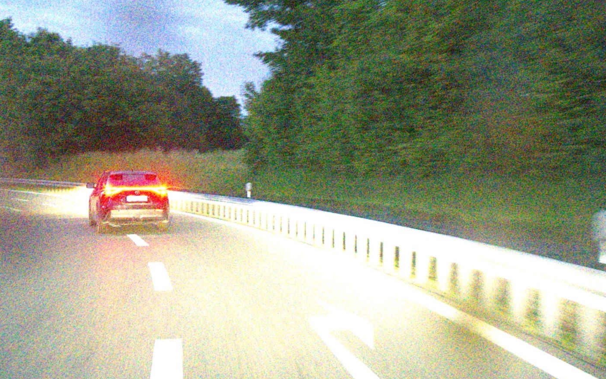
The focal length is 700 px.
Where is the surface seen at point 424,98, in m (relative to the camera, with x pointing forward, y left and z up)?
(17.30, -2.98, 2.14)

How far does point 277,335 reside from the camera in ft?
22.5

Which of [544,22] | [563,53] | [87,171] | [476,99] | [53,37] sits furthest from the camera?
[53,37]

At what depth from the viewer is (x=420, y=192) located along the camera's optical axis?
51.8ft

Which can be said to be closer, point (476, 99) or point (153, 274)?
point (153, 274)

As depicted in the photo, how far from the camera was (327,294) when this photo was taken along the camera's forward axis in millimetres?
9146

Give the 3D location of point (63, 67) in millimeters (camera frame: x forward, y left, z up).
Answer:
(57967, 20075, 9711)

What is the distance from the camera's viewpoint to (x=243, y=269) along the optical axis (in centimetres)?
1156

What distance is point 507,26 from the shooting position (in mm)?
14665

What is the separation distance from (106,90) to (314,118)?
3397 centimetres

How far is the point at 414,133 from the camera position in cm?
1843

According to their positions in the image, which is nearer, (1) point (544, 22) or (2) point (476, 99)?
(1) point (544, 22)

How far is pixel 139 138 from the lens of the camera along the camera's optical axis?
189 ft

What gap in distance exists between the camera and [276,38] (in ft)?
91.7

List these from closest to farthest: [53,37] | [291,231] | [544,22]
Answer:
[544,22] < [291,231] < [53,37]

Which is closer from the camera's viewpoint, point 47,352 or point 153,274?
point 47,352

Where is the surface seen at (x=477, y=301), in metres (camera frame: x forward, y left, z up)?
(8.66, -2.14, -1.30)

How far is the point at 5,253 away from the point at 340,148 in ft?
35.8

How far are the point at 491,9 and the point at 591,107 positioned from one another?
3176 mm

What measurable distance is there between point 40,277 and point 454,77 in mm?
9805

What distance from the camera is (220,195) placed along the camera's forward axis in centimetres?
2652

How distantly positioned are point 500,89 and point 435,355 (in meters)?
9.66

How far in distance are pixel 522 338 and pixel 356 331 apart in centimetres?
158
